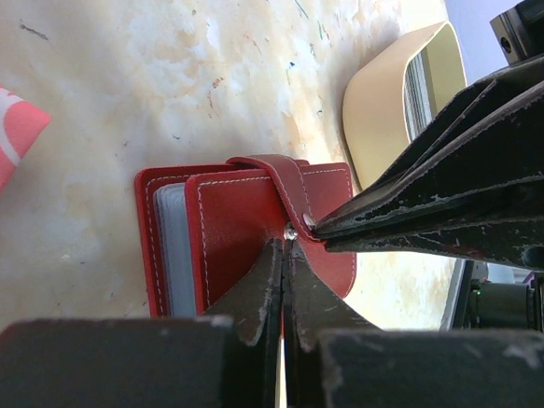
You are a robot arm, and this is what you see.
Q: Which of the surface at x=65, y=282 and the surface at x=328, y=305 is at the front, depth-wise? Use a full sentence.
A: Weighing the surface at x=65, y=282 against the surface at x=328, y=305 for camera distance, the nearer is the surface at x=328, y=305.
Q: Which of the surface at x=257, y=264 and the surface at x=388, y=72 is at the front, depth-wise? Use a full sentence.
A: Weighing the surface at x=257, y=264 against the surface at x=388, y=72 for camera distance, the nearer is the surface at x=257, y=264.
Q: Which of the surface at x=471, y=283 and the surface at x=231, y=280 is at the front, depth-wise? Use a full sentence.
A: Weighing the surface at x=471, y=283 against the surface at x=231, y=280 for camera distance, the nearer is the surface at x=231, y=280.
